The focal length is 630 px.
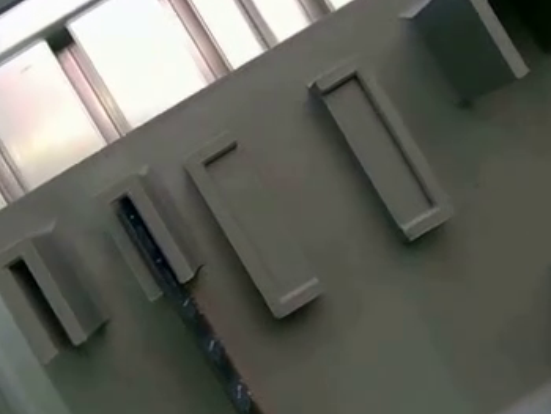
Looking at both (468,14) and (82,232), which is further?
(82,232)

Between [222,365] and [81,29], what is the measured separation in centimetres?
12.1

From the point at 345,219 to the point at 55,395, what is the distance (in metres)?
0.113

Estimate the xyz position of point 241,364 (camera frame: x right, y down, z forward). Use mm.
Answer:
(-11, 51, 204)

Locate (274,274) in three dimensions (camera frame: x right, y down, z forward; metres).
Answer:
(-0.001, 0.021, 0.195)

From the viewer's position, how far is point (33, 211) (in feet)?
0.651

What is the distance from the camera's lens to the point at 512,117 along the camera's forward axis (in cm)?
21.0

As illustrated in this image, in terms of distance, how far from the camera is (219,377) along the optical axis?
0.201 meters

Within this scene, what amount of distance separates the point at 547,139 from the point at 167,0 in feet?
0.443

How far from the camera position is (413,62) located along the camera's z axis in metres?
0.207

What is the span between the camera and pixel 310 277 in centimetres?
19.6

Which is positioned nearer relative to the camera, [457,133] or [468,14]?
[468,14]

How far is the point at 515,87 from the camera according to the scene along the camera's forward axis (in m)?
0.210

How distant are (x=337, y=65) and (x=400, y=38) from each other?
0.074ft

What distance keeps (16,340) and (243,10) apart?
135 millimetres

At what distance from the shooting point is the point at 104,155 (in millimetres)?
200

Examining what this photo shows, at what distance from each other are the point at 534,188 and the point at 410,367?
0.235 ft

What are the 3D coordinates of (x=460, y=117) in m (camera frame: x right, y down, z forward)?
(0.060, -0.029, 0.209)

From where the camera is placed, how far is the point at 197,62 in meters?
0.211

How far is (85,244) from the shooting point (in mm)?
199
